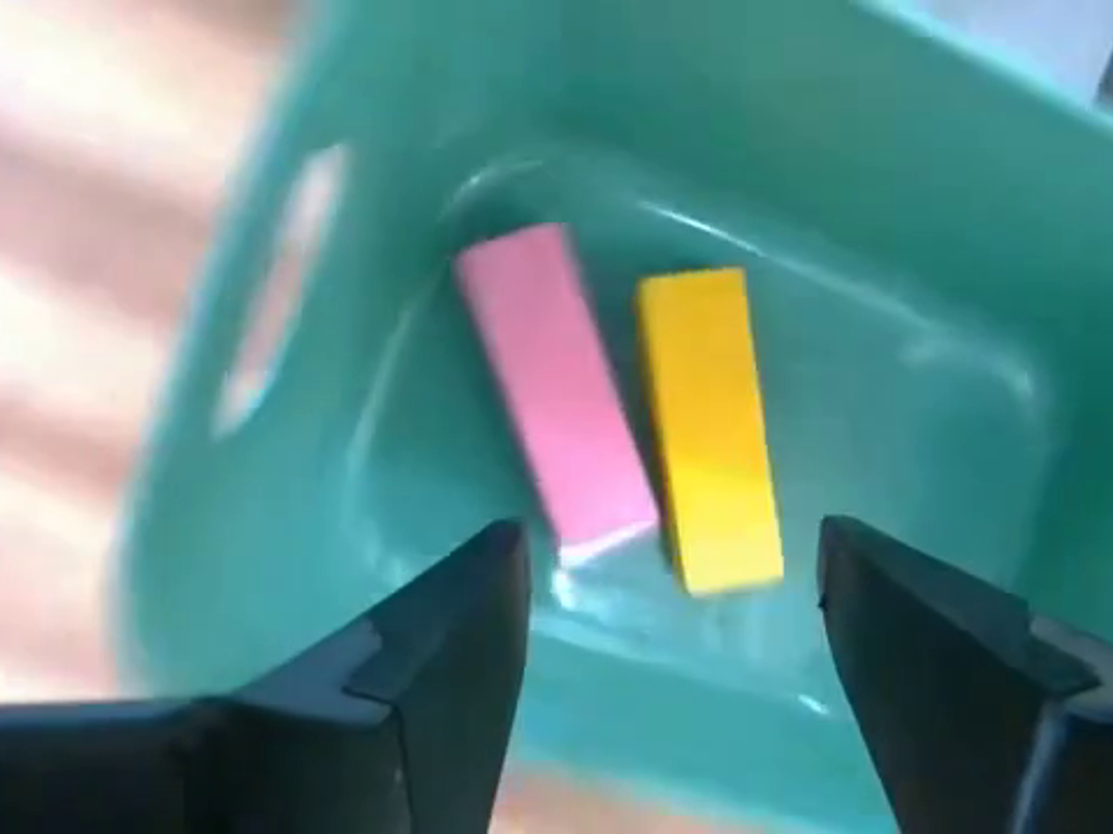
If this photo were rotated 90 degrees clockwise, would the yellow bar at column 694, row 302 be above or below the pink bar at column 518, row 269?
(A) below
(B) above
A

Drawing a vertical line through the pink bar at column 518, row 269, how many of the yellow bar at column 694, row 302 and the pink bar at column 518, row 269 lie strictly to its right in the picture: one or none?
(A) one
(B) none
A

